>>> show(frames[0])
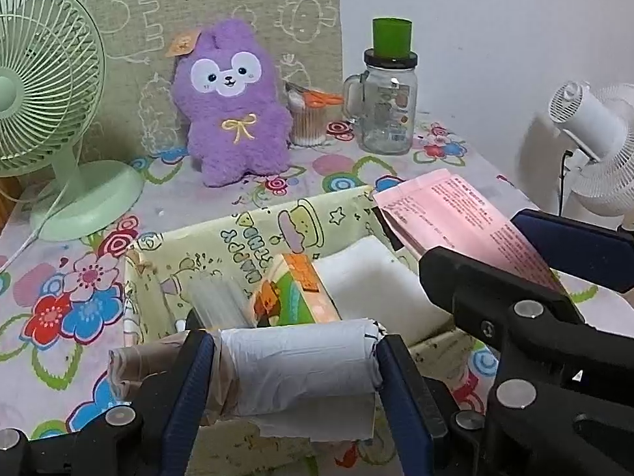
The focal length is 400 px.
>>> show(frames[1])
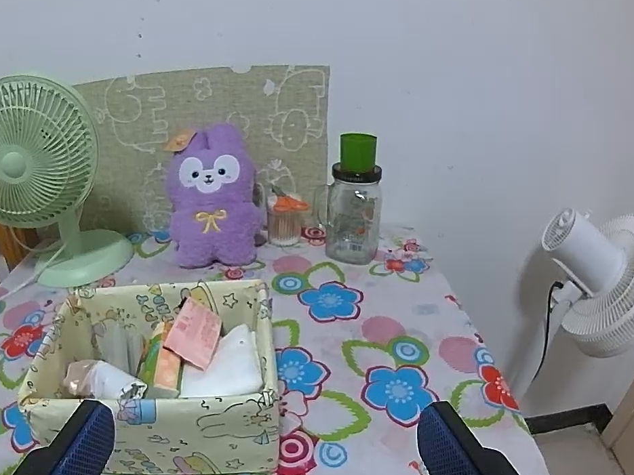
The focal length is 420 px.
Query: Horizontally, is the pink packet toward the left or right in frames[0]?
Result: Right
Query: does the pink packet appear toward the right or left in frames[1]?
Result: Left
